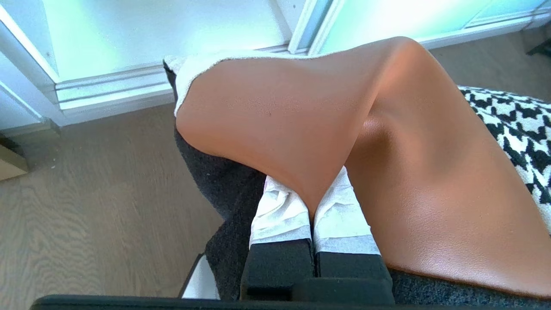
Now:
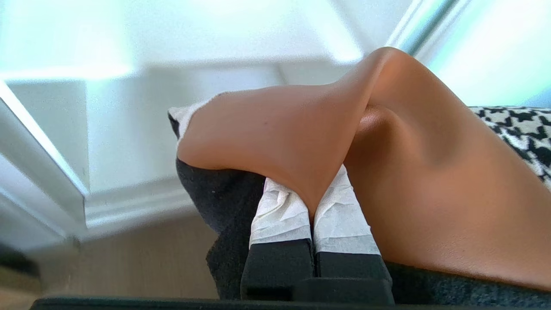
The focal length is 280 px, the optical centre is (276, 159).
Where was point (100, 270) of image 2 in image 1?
[82, 153]
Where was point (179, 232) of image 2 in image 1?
[158, 122]
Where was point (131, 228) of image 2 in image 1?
[110, 117]
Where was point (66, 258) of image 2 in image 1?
[48, 143]
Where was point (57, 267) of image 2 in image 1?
[40, 149]
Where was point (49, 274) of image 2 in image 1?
[34, 156]
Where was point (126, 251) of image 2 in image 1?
[106, 138]
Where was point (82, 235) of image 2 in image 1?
[59, 119]
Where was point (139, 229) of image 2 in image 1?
[118, 119]
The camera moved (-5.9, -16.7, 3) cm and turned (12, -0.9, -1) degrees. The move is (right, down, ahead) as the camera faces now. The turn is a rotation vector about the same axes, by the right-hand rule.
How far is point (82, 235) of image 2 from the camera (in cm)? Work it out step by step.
Match in image 1: (59, 119)
Lens distortion: small
Corrected for the turn = (59, 119) rotated by (-12, 0.9, 1) degrees = (68, 174)
Parallax in y = 174 - 235 = -61 px
Pixels from centre = 174 - 159 = 15 px
Depth = (focal length × move down - pixels from centre × move ahead) / parallax = (280 × (-16.7) - 15 × 3) / (-61) = (-4676 - 45) / (-61) = -4721 / (-61) = 77.4 cm
